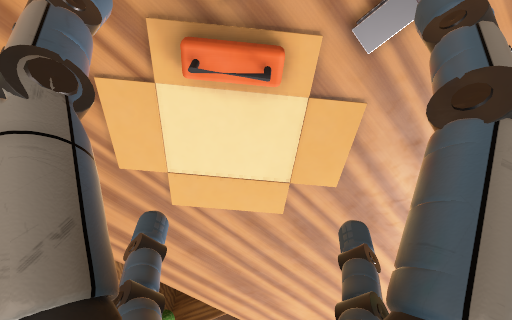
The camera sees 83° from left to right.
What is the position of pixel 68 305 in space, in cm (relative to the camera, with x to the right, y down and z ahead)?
(-2.7, 2.1, 4.2)

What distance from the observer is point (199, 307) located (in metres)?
1.84

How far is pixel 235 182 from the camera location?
20.53 inches

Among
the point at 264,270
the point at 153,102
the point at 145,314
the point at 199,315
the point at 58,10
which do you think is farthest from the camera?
the point at 199,315

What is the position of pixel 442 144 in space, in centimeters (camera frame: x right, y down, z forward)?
(3.7, -0.3, 5.7)

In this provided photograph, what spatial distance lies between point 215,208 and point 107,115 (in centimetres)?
25.8

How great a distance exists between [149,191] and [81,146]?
525mm

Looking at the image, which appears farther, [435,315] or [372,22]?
[372,22]

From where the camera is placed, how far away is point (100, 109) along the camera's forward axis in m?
0.44

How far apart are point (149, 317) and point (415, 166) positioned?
1.624ft

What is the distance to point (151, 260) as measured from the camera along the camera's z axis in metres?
0.14

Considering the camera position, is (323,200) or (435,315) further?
(323,200)

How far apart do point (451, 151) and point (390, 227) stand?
608 mm

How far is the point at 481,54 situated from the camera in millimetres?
65

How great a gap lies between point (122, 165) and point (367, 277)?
0.47 metres

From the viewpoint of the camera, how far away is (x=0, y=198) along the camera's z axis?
0.04 m

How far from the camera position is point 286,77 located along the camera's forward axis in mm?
394

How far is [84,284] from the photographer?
1.70 inches

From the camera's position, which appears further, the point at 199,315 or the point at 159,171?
the point at 199,315

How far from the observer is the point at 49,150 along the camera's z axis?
0.166 ft

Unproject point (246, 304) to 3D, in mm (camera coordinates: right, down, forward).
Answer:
(-27, 418, 832)

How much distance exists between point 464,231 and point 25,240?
6.7 cm

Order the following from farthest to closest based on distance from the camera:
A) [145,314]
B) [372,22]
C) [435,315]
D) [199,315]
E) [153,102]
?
[199,315]
[153,102]
[372,22]
[145,314]
[435,315]
